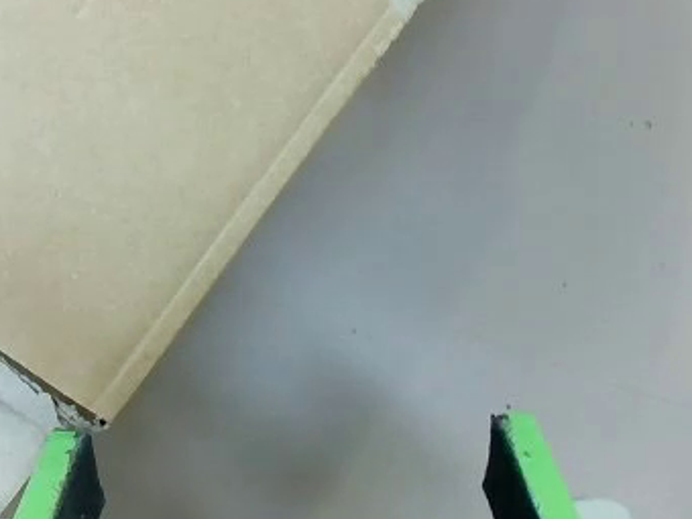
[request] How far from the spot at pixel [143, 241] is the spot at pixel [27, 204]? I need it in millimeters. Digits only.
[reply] 24
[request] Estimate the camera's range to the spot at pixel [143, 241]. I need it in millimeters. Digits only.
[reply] 140
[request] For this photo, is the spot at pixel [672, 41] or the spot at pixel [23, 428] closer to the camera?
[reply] spot at pixel [23, 428]
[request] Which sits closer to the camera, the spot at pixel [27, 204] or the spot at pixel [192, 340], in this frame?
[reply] spot at pixel [27, 204]
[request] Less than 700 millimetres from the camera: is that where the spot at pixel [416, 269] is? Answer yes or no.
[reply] yes
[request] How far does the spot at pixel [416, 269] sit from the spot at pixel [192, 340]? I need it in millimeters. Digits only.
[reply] 85
